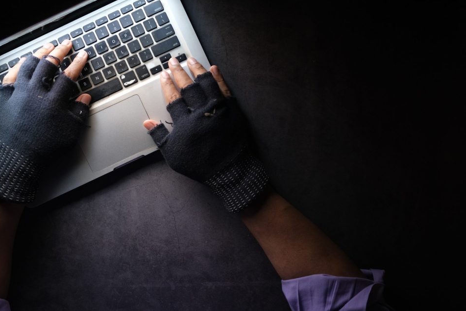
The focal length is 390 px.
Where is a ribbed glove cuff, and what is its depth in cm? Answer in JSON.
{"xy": [9, 174], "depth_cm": 53.2}
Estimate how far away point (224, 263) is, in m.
0.61
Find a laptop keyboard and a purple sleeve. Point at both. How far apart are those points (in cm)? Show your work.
Laptop keyboard: at (112, 49), depth ≈ 54.2 cm
Purple sleeve: at (336, 293), depth ≈ 52.0 cm
Difference across the image ≈ 44.8 cm
Depth difference = 54.2 - 52.0 = 2.2 cm
Distance = sqrt(difference across the image^2 + depth difference^2) = sqrt(44.8^2 + 2.2^2) = 44.9 cm
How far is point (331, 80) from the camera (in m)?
0.57
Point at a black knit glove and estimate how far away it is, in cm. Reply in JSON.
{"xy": [31, 129], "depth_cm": 53.1}
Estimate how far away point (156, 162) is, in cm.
60.7
